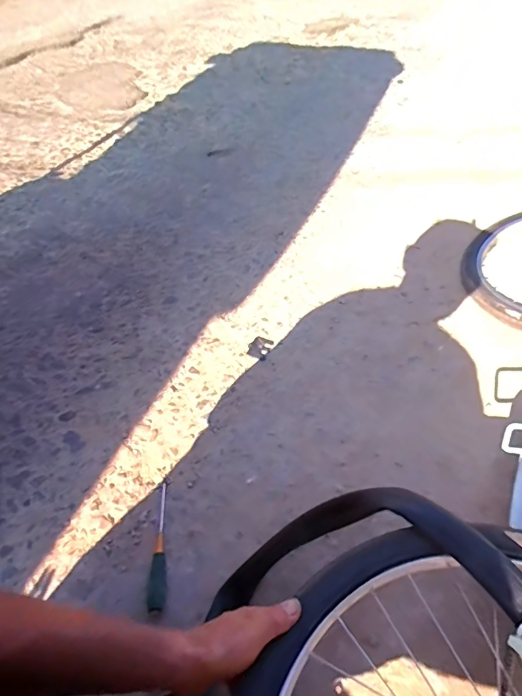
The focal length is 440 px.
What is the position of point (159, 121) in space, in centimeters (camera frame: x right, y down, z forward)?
(-42.4, -94.5, 182.9)

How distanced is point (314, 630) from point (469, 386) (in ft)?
1.944

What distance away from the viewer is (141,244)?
1253 mm

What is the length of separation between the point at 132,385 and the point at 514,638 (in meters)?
0.741

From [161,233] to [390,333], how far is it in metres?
0.722

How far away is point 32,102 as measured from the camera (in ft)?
7.105

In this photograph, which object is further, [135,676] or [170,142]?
[170,142]

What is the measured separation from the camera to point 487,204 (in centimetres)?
128.2

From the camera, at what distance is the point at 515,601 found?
437 millimetres

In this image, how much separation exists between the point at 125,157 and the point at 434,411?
55.74 inches

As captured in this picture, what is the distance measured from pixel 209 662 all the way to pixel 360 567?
19.0cm

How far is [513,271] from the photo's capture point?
3.538 ft

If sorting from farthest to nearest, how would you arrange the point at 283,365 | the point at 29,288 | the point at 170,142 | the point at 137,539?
the point at 170,142 → the point at 29,288 → the point at 283,365 → the point at 137,539

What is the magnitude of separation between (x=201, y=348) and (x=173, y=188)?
729 millimetres

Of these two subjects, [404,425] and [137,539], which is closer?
[137,539]

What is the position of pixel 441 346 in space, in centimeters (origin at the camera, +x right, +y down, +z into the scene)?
(39.1, -0.4, 94.9)

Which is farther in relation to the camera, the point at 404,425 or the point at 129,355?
the point at 129,355

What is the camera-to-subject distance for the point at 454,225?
4.074 ft

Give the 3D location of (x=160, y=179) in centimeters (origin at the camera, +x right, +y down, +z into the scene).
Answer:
(-34.2, -57.3, 149.4)

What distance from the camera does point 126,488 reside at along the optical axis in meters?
0.767

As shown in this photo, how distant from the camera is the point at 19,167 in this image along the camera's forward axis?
159.9 centimetres

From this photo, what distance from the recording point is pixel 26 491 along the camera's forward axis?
0.767 metres

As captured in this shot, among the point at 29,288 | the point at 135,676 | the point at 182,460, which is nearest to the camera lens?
the point at 135,676
